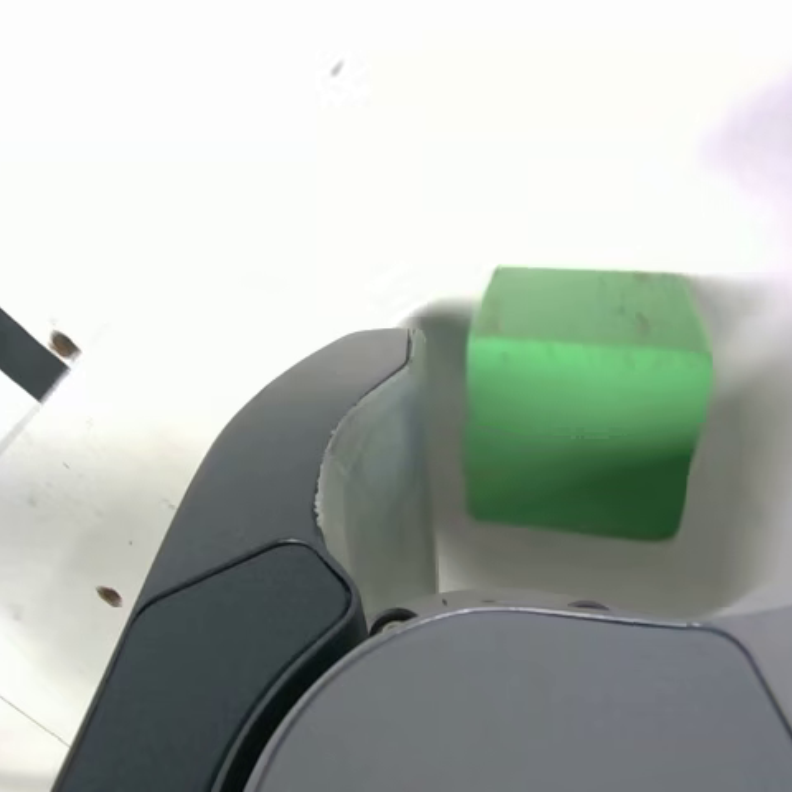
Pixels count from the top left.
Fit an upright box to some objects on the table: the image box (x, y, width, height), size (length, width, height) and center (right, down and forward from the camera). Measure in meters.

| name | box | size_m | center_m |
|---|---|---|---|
| green cube | [464, 267, 249, 273] | [0.038, 0.034, 0.046] | [0.036, -0.003, 0.124] |

